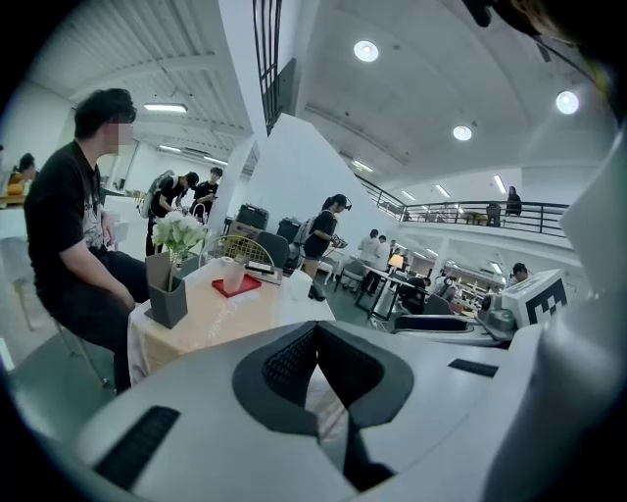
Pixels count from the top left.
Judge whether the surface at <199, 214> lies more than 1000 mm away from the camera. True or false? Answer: True.
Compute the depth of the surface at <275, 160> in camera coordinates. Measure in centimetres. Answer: Somewhere near 309.5 cm.
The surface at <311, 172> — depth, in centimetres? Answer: The surface at <311, 172> sits about 332.2 cm away.
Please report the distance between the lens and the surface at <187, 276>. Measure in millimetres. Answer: Looks like 461 mm.
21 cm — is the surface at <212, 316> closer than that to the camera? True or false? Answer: False.
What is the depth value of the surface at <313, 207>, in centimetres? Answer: It's 345.8 cm away.
